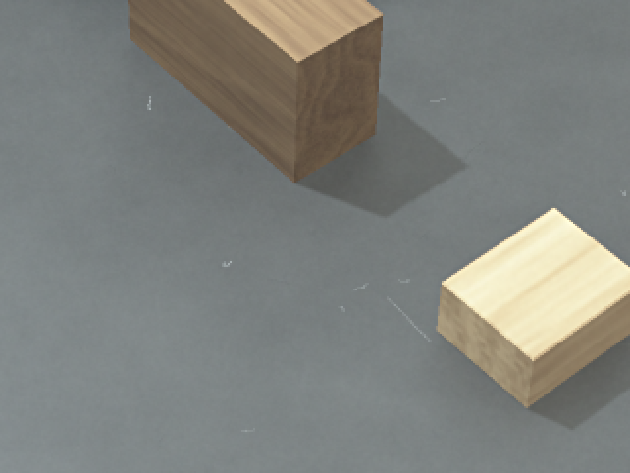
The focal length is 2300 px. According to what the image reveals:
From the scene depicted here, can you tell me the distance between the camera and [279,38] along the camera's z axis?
73.3cm

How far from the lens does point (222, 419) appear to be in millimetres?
701

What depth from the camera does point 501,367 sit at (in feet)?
2.316

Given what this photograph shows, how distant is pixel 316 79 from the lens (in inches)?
29.11

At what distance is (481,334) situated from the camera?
27.76 inches

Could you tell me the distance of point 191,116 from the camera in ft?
2.583

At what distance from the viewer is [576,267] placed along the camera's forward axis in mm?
714

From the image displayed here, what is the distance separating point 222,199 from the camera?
2.499 feet

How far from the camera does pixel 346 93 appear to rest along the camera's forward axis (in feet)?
2.480
